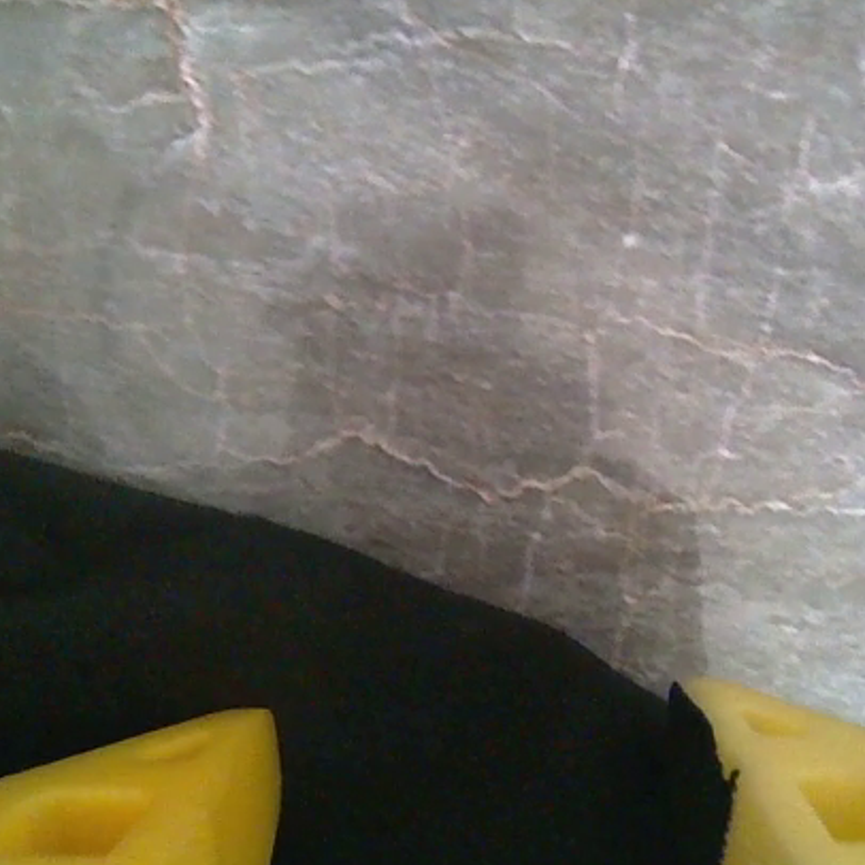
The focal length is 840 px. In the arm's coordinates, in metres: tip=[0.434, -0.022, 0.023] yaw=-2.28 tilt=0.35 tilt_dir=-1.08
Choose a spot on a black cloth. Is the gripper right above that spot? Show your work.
Black cloth: at (3, 612)
Where the gripper would land: (465, 714)
Error right in the picture ~ -0.051 m
Error up in the picture ~ 0.015 m
Picture right, in the arm's axes = (cos(yaw), sin(yaw)) = (cos(-2.28), sin(-2.28)) = (-0.651, -0.759)
Picture up, in the arm's axes = (-sin(yaw), cos(yaw)) = (0.759, -0.651)
Move = error right * picture right + error up * picture up = -0.051 * (-0.651, -0.759) + 0.015 * (0.759, -0.651) = (0.045, 0.029) m
Goal = tip + move = (0.434, -0.022) + (0.045, 0.029) = (0.479, 0.007) m
Distance to move = sqrt(0.045**2 + 0.029**2) = 0.054 m
Lined up (within 0.02 m)? 0.054 >= 0.02, so no
